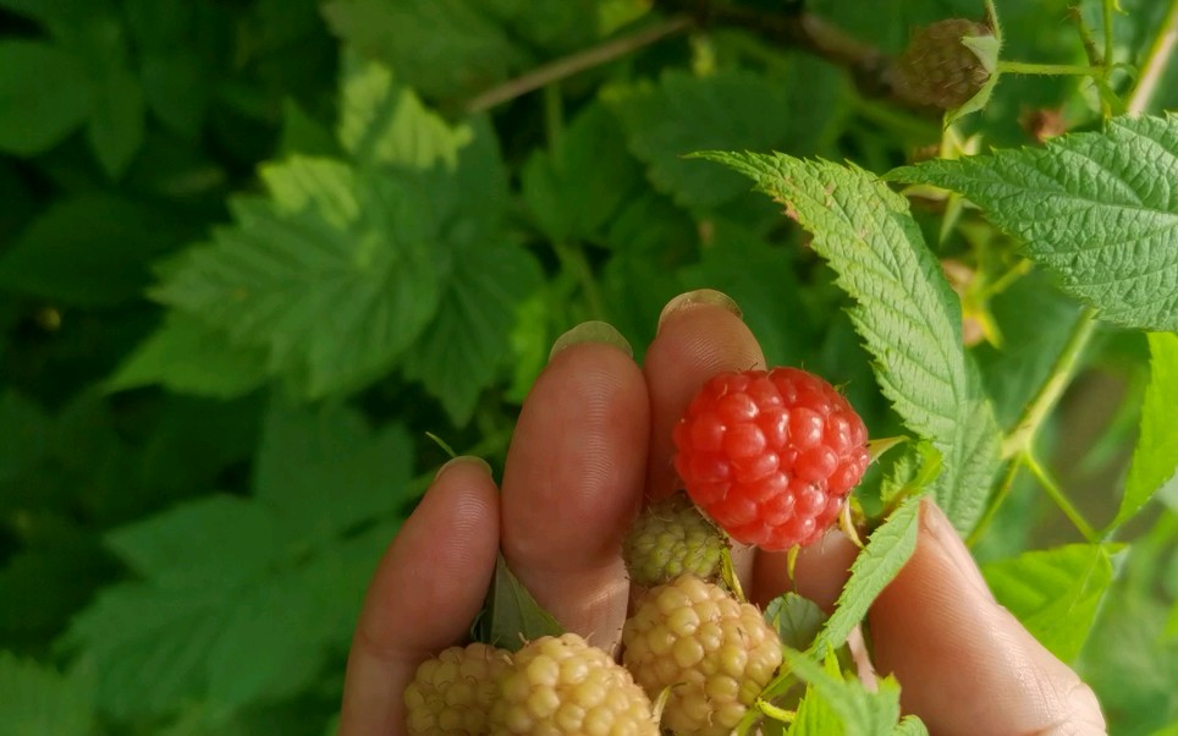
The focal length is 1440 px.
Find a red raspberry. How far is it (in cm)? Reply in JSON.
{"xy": [771, 454], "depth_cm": 14.4}
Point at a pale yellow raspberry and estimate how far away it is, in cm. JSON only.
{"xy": [455, 691], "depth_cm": 15.1}
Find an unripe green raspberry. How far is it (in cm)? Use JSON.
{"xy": [700, 654], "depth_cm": 14.5}
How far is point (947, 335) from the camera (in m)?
0.150
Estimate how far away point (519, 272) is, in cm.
20.3
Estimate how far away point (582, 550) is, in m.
0.166
